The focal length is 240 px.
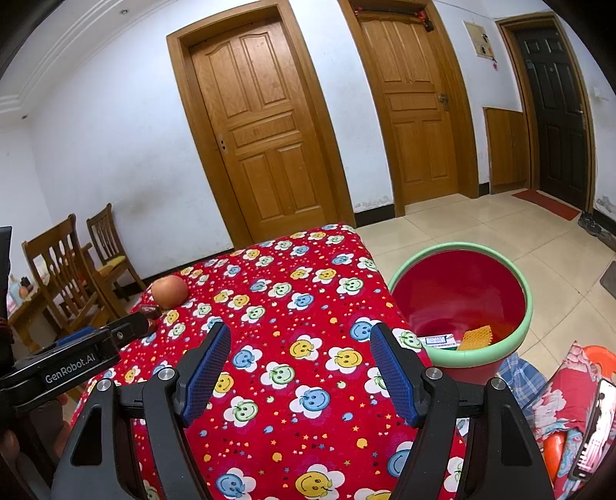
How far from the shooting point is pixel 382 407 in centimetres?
17.3

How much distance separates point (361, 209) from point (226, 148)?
120.0 cm

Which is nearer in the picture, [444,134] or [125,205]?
[125,205]

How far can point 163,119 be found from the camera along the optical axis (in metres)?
1.300

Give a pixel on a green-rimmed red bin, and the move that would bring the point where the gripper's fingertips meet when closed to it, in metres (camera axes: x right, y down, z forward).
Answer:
[461, 300], offset (0.318, 0.037, 0.268)

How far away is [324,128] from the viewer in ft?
4.851

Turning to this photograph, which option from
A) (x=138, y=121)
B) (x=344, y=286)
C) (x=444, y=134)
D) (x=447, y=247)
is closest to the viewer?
(x=344, y=286)

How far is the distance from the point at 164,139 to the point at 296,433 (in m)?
1.910

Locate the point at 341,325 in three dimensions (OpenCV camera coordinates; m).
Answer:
(0.047, 0.074, 0.277)

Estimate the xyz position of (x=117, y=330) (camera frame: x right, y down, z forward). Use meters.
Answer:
(-0.122, 0.045, 0.117)

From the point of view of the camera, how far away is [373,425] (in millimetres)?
161

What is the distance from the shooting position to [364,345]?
0.805ft

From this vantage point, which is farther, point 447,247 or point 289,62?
point 289,62

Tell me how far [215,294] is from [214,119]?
5.791 feet

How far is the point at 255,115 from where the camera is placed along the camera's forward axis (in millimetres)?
1589

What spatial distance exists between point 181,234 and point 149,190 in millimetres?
461

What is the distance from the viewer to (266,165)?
5.887 feet

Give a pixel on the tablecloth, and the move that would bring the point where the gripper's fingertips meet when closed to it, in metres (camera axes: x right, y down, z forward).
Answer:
(292, 307), offset (-0.015, 0.026, 0.204)

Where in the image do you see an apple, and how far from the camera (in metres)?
[169, 290], 0.410 metres

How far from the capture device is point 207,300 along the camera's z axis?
0.410m
